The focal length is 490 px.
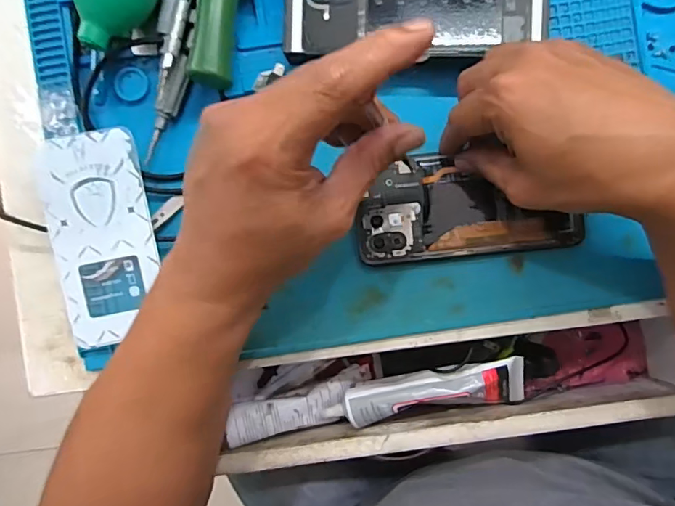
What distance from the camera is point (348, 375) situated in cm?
42.1

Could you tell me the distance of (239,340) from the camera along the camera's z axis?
297 mm

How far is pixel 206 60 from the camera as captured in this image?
366 mm

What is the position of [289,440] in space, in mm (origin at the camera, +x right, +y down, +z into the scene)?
(-38, 158, 409)

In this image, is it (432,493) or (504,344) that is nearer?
(432,493)

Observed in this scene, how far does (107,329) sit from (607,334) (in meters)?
0.408

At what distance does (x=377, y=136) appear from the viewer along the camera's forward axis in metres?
0.272

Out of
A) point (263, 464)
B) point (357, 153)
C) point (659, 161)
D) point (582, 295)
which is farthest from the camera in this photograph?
point (263, 464)

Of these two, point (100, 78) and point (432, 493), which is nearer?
point (432, 493)

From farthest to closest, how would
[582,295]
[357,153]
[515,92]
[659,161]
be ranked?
[582,295] > [357,153] > [515,92] > [659,161]

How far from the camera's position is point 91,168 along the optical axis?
389 millimetres

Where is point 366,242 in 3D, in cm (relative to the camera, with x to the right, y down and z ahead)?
(2.3, -0.5, 35.8)

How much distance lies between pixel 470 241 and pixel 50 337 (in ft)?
1.035

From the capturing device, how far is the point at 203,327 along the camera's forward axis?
280mm

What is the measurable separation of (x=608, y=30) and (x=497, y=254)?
7.04 inches

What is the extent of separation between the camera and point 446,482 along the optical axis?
366mm

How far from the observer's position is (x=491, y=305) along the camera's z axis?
0.342 metres

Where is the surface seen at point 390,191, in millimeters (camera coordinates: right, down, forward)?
(40, -42, 356)

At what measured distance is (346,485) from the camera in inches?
18.67

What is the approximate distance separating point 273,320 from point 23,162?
0.210 metres

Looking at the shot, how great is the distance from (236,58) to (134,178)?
0.366ft

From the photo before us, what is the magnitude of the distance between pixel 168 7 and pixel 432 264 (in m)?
0.252

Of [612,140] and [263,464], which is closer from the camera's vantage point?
[612,140]
